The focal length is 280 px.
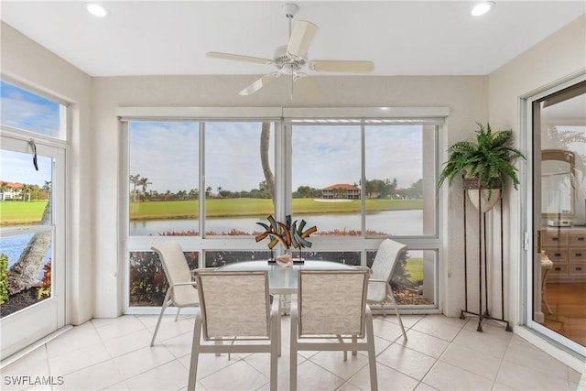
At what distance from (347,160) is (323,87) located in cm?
89

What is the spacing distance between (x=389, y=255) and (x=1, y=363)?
139 inches

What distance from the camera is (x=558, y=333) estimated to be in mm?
2445

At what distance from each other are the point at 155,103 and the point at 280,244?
2.18m

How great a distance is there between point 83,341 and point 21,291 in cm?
72

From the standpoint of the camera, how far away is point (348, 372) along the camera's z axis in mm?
2156

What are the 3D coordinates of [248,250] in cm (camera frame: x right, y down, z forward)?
(-52, 64, 323)

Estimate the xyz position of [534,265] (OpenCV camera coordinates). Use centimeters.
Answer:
(233, 67, 267)

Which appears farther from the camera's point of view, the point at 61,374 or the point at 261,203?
the point at 261,203

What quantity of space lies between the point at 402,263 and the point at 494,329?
107 centimetres

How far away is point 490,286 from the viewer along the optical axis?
3113 mm

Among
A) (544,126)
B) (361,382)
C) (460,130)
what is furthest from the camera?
(460,130)

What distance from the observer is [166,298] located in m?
2.57

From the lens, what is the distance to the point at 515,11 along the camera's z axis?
208cm

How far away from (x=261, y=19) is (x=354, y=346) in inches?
98.5

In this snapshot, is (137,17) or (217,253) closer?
(137,17)

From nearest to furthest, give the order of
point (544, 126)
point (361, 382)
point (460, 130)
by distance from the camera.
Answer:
point (361, 382)
point (544, 126)
point (460, 130)

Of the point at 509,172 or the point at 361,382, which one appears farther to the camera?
the point at 509,172

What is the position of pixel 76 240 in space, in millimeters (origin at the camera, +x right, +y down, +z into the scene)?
(-2333, 483, 2984)

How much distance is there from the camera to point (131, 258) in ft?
10.7

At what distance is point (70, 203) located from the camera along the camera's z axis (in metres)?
2.99

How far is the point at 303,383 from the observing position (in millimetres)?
2047

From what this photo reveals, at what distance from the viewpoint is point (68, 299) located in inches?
117
